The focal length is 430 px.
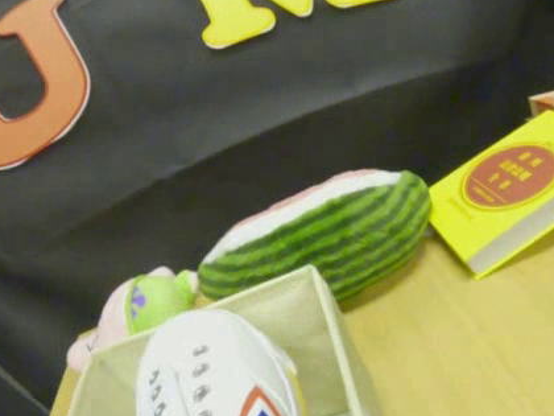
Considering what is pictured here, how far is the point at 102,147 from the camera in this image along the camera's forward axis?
65.8 centimetres

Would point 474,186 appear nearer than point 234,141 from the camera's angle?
Yes

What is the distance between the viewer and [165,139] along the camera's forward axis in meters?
0.670

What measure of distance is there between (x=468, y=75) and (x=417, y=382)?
2.071 feet

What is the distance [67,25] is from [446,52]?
2.100ft

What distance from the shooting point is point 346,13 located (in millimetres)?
640

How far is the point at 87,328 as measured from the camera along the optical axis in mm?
756

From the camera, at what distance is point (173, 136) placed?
2.198ft

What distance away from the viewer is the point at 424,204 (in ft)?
1.628

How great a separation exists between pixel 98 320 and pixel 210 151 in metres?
0.428

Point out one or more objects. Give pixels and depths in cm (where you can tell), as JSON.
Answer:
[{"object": "watermelon plush", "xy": [334, 225], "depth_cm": 44.2}, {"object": "open beige storage box", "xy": [350, 370]}, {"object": "yellow book", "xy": [525, 185], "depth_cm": 46.2}, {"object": "small green toy", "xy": [156, 297], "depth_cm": 47.8}, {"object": "white shoe", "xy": [215, 396]}]

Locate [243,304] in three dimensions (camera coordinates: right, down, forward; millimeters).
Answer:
(-23, 75, 283)

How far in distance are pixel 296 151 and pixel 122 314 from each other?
40.4 cm

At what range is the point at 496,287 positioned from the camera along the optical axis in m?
0.422

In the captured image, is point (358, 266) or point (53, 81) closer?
point (358, 266)

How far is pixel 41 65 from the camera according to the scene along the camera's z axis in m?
0.601

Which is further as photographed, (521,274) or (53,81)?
(53,81)

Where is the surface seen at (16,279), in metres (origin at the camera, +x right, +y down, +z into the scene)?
(-0.507, 0.125, 0.705)
